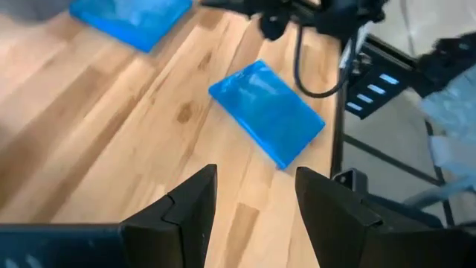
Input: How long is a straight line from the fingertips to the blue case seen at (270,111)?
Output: The gap is 326 millimetres.
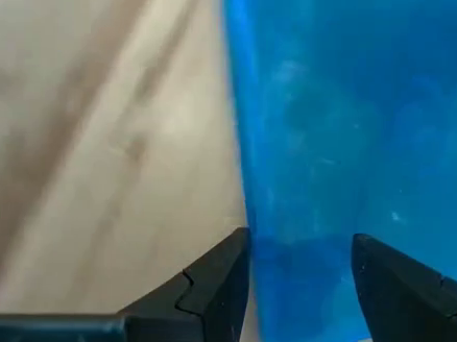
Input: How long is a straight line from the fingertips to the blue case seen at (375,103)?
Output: The gap is 74 millimetres.
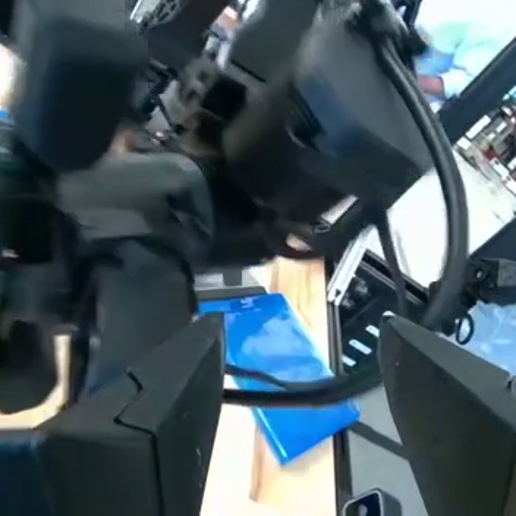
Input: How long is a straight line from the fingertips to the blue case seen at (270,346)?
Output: The gap is 435 millimetres.
